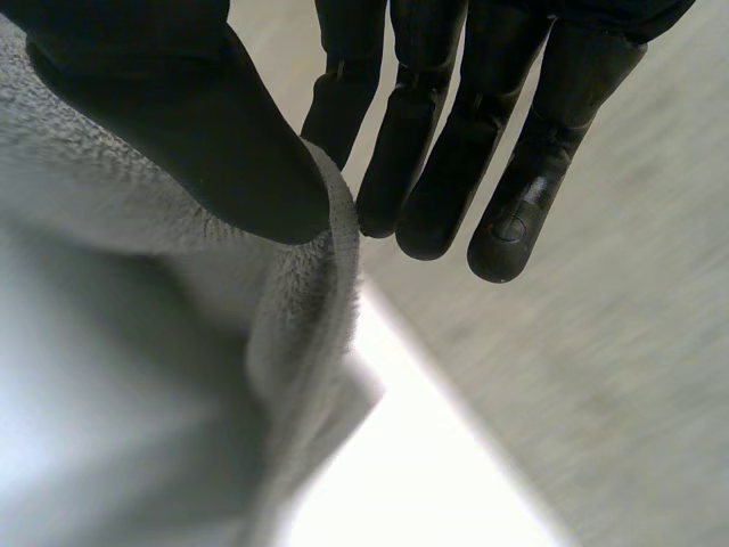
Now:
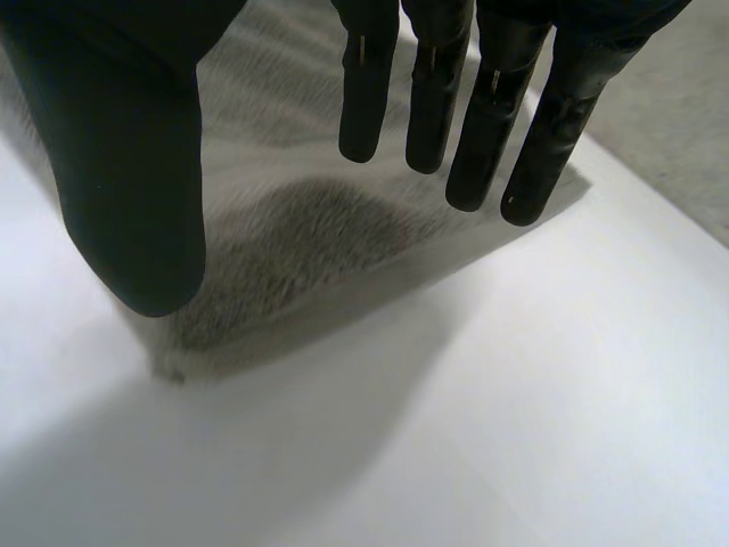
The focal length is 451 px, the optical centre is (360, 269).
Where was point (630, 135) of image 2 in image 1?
[500, 415]
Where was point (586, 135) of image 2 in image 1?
[465, 404]
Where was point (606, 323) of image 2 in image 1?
out of view
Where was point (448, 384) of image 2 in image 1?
out of view
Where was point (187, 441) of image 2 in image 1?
out of view
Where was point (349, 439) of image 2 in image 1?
out of view
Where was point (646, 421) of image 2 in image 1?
out of view
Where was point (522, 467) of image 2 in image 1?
out of view
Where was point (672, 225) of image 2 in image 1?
[523, 519]
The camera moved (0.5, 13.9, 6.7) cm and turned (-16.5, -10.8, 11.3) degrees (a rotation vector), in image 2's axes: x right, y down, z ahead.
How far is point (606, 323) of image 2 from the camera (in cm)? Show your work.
Match in image 1: out of view, so can't triangulate
Depth by eye ≈ 26.3 cm
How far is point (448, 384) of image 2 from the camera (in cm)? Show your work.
Match in image 1: out of view, so can't triangulate
Depth by eye ≈ 18.1 cm
